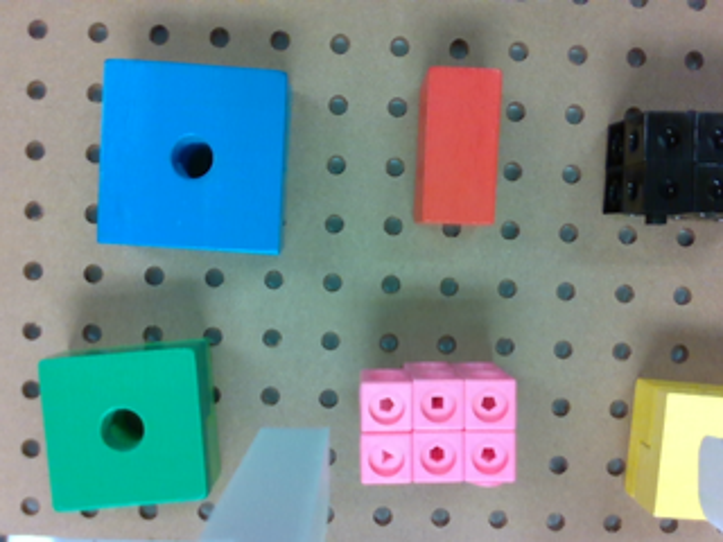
Q1. What's the depth to the surface at (416, 511) in inches? Digits only.
A1. 12.0

Q2. Please tell me the depth of the surface at (507, 418) as seen from the camera. Measure in inches. Digits only.
A2. 10.4

Q3. Estimate the real-world distance between the surface at (581, 292) and the surface at (563, 240). Measure in inches. Digits only.
A3. 0.9

Q4. What's the distance from my viewpoint to the surface at (5, 186) in inches? Digits only.
A4. 11.6

Q5. Between the surface at (202, 21) and the surface at (5, 186), what's the distance in inches? Digits only.
A5. 4.3

